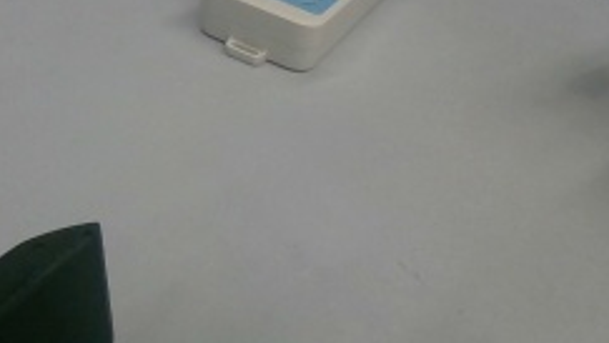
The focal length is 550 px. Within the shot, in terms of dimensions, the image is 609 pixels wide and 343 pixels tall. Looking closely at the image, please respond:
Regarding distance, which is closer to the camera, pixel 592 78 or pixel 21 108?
pixel 21 108

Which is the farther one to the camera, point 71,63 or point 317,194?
point 71,63

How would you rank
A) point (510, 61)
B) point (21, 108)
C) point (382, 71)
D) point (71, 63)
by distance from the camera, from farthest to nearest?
point (510, 61) > point (382, 71) > point (71, 63) > point (21, 108)

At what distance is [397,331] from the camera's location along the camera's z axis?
0.610 ft

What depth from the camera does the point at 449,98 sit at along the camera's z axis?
31.6 centimetres

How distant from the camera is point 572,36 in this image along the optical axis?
1.403 feet

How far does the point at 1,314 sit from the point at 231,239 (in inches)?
5.44

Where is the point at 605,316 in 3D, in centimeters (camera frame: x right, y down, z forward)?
(12.1, 5.9, 21.1)

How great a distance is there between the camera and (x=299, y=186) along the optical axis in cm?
23.3

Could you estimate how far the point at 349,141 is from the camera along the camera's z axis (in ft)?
0.867

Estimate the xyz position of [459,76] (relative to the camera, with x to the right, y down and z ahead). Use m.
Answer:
(0.097, -0.059, 0.339)

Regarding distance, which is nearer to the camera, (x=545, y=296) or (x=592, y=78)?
(x=545, y=296)

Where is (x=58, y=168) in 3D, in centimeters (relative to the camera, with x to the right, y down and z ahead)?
(-9.5, -0.1, 21.3)

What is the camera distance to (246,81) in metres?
0.286

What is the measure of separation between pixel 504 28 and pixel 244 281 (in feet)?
1.034

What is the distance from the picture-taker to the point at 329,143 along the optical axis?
0.853 ft

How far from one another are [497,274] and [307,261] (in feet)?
0.261

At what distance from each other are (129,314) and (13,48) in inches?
6.42

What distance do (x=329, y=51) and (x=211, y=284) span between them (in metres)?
0.181

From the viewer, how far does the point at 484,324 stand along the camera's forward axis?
0.196 m

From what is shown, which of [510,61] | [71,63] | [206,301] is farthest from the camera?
[510,61]

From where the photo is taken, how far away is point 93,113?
24.2 centimetres

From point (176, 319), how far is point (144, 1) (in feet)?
0.716
